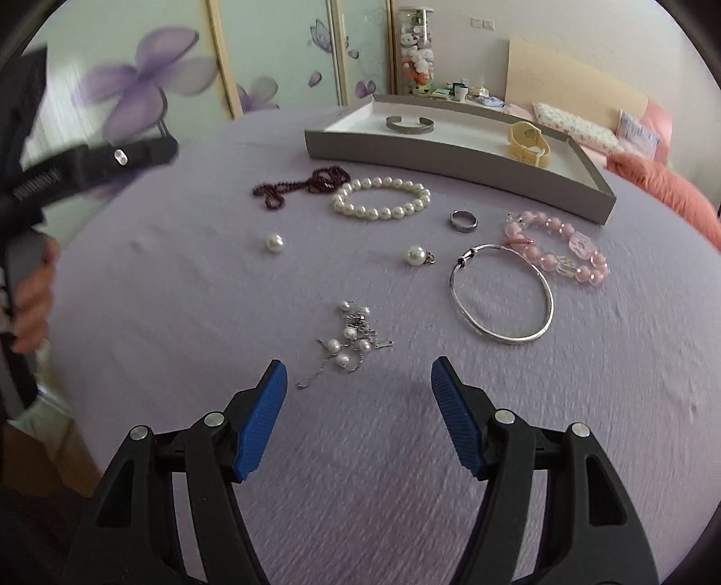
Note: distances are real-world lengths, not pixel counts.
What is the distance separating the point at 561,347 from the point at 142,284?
304mm

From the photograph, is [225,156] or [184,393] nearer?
[184,393]

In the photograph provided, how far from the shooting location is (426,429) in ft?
0.360

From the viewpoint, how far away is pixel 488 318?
0.466ft

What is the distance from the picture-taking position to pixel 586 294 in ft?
0.475

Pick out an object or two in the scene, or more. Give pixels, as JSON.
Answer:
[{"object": "thin chain", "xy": [349, 340]}, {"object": "thin silver bangle", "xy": [503, 293]}]

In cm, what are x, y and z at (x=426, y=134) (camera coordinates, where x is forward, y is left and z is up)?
(30.8, -8.5, 20.2)

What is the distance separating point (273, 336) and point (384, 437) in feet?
0.256

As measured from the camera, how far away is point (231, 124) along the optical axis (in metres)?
0.464

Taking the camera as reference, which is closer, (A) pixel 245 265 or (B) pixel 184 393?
(B) pixel 184 393

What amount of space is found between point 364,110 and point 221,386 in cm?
39.5

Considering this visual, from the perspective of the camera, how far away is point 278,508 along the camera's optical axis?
0.294 feet

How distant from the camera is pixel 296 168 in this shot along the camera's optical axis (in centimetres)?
27.0

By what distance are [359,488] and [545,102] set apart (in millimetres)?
2316

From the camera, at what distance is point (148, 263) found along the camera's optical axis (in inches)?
7.78

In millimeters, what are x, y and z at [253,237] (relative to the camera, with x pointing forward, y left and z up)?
(200, 82, 42)

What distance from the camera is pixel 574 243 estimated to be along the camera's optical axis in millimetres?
175

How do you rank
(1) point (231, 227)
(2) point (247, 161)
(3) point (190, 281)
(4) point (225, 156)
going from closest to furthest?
(3) point (190, 281), (1) point (231, 227), (2) point (247, 161), (4) point (225, 156)
